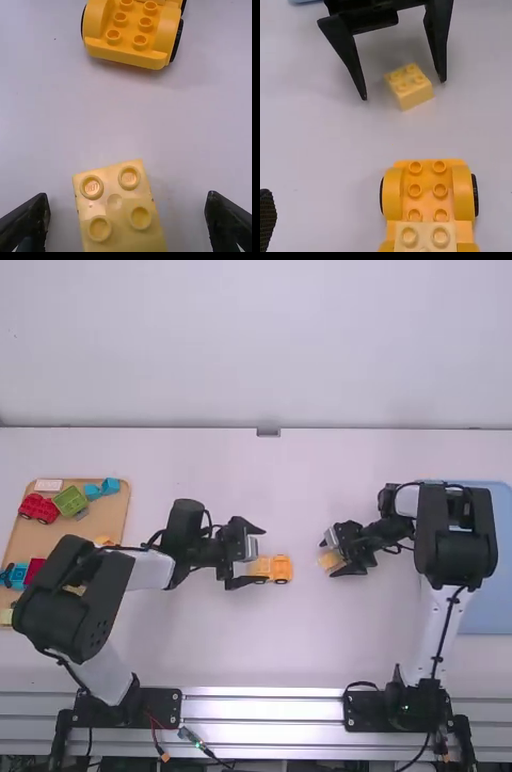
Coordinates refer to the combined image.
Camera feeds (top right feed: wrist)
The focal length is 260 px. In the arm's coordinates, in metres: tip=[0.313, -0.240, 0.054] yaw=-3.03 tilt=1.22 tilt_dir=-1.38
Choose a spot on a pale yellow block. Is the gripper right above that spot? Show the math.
Pale yellow block: at (424, 243)
Going straight down, the gripper lands at: (424, 243)
Error right in the picture ≈ 0.000 m
Error up in the picture ≈ 0.000 m
Picture right, in the arm's axes = (cos(yaw), sin(yaw)) = (cos(-3.03), sin(-3.03)) = (-0.994, -0.111)
Picture up, in the arm's axes = (-sin(yaw), cos(yaw)) = (0.111, -0.994)
Move = error right * picture right + error up * picture up = 0.000 * (-0.994, -0.111) + 0.000 * (0.111, -0.994) = (0.000, 0.000) m
New position = tip + move = (0.313, -0.240) + (0.000, 0.000) = (0.313, -0.240) m
Length of the move = sqrt(0.000^2 + 0.000^2) = 0.000 m
Lined up (within 0.02 m)? 0.000 < 0.02, so yes
